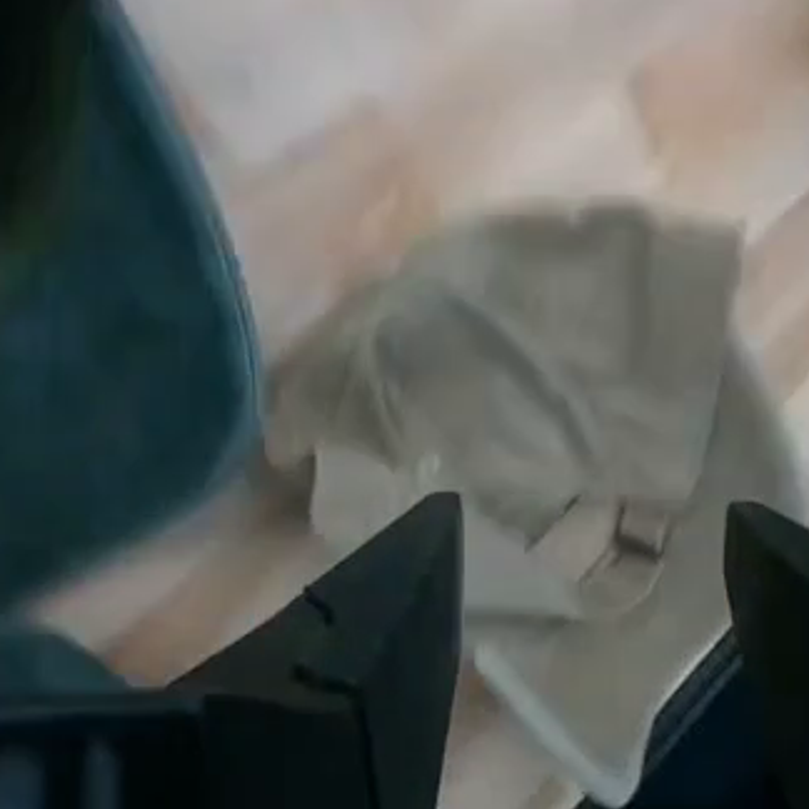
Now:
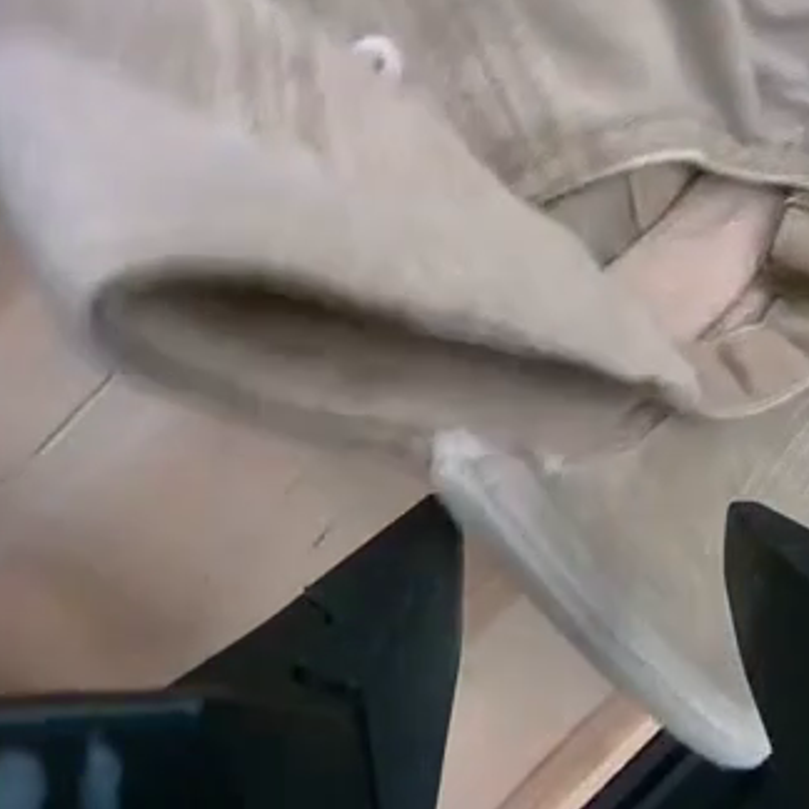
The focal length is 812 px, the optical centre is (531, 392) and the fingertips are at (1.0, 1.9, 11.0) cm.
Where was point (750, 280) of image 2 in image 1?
[608, 546]
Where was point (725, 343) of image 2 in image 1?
[594, 581]
